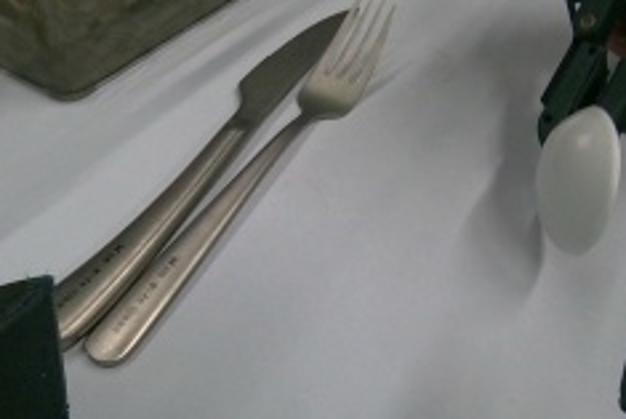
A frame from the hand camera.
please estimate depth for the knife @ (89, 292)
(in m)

~0.166 meters

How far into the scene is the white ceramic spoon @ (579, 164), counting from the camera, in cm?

~17.6 centimeters

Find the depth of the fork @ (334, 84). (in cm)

~25.2 centimeters

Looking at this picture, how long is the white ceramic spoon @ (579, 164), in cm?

~4.4 centimeters

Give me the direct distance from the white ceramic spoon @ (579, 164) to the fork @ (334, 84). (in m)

~0.113 meters

